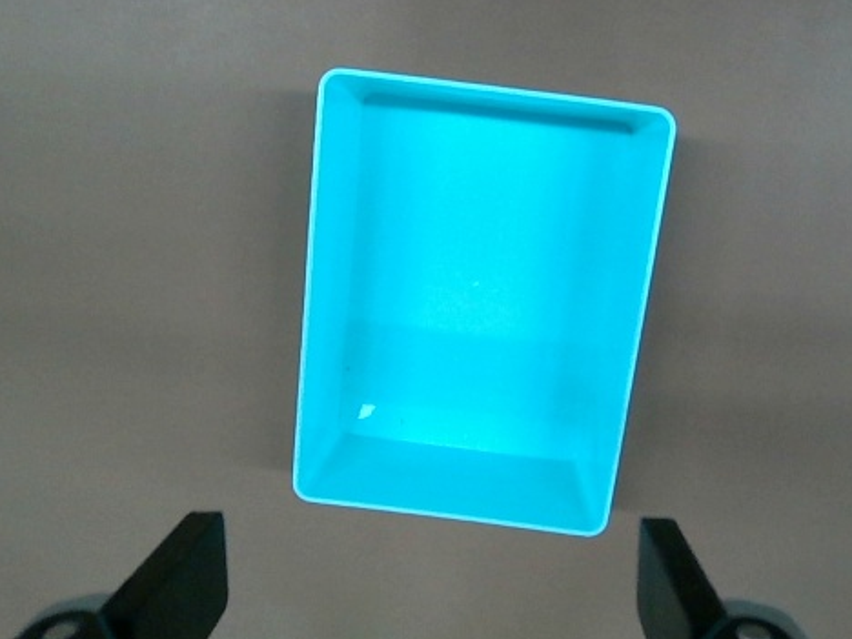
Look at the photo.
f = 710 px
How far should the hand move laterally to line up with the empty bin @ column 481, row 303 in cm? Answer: 1.2 to the right
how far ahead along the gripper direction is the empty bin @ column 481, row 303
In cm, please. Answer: 43.3
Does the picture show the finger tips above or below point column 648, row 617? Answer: above
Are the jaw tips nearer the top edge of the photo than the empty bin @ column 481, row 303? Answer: no
